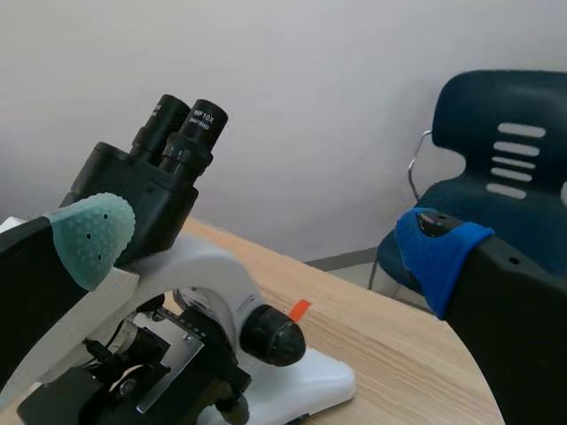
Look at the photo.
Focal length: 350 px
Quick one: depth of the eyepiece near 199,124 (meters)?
Around 0.258m.
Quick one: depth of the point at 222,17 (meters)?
Around 0.971m.
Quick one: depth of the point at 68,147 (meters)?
Around 1.146m.
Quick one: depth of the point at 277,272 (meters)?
Around 0.625m.
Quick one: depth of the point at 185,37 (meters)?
Around 0.987m.
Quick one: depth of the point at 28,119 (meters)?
Around 1.078m.
